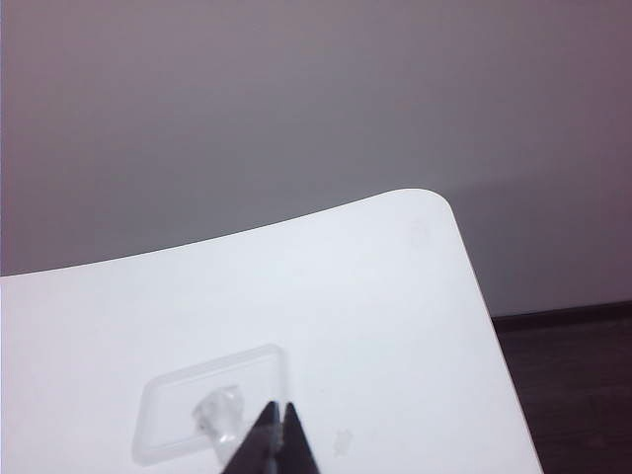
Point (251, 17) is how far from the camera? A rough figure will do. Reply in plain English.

Somewhere near 654 mm.

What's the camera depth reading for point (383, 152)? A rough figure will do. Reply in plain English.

Approximately 789 mm.

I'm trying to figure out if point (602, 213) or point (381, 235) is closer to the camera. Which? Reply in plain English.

The nearer one is point (381, 235).

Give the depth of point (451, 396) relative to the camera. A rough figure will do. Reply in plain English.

That's 293 mm.

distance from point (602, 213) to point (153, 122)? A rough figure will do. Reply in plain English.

Straight line: 846 mm.

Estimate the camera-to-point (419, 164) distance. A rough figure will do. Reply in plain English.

Roughly 803 mm.

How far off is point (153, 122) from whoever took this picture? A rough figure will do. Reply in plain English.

It's 765 mm away.

